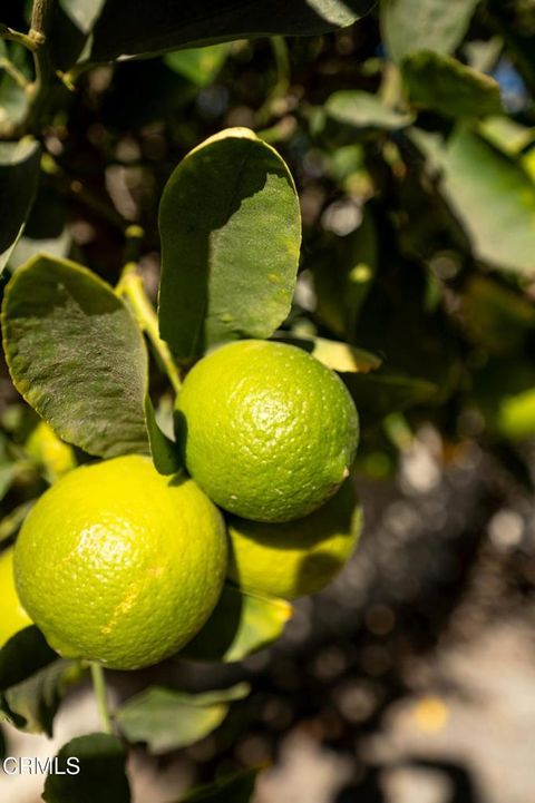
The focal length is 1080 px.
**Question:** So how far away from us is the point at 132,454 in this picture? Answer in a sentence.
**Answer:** From the lens, the point at 132,454 is about 34.0 cm away.

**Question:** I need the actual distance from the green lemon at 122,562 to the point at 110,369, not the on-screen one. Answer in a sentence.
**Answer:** The straight-line distance between the green lemon at 122,562 and the point at 110,369 is 5.6 cm.

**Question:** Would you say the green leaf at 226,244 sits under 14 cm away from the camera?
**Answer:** no

